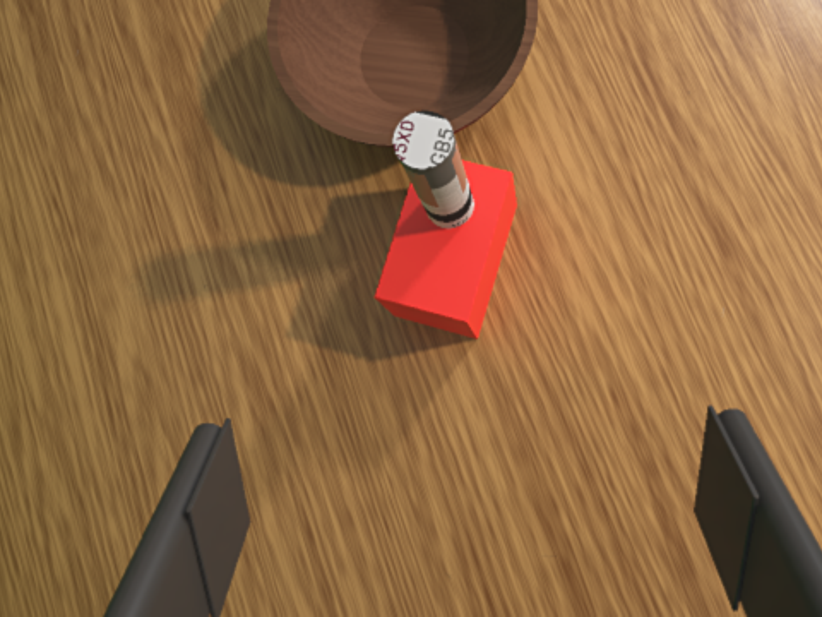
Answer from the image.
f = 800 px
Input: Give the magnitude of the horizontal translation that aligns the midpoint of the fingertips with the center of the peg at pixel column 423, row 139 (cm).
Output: 10.9
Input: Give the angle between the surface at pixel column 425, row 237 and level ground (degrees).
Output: 0
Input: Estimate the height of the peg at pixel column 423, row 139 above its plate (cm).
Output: 7.0
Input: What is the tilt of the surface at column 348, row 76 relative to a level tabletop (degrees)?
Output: 41
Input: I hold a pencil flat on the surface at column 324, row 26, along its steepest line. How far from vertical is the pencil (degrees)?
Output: 43
